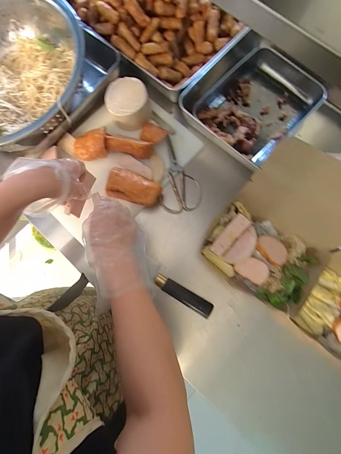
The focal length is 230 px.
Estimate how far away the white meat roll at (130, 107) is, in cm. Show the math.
Endpoints: (128, 77), (128, 131)
Physical size: about 12.0 cm
Size in the image = 131 - 77 = 54 px
Depth = focal length * physical size / size in the image = 230 * 12.0 / 54 = 51.1 cm
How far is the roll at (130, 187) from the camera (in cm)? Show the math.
Endpoints: (106, 180), (160, 195)
Physical size: about 11.8 cm
Size in the image = sqrt((160 - 106)^2 + (195 - 180)^2) = 56 px
Depth = focal length * physical size / size in the image = 230 * 11.8 / 56 = 48.5 cm
